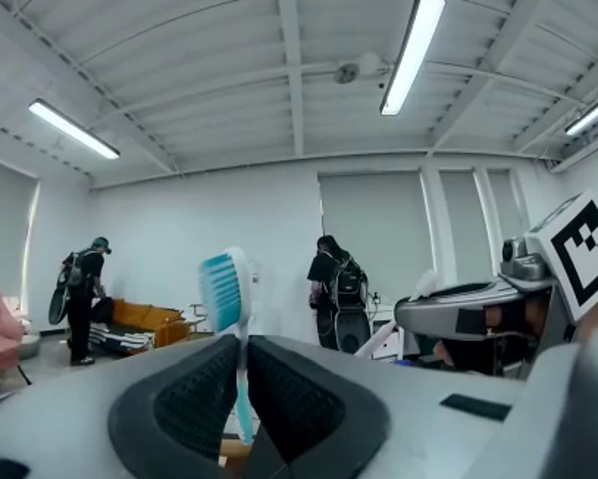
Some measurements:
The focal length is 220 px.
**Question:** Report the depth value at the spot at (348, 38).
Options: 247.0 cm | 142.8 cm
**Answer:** 142.8 cm

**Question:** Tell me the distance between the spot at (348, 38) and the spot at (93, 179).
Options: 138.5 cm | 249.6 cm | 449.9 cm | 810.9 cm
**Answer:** 449.9 cm

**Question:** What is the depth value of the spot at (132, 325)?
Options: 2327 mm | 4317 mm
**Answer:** 2327 mm

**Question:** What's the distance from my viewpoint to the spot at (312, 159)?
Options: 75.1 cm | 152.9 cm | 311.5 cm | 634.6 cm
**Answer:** 311.5 cm

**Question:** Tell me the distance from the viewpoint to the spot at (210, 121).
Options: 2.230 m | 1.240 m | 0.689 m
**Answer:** 2.230 m

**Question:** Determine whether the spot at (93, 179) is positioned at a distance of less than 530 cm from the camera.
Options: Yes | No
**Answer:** Yes

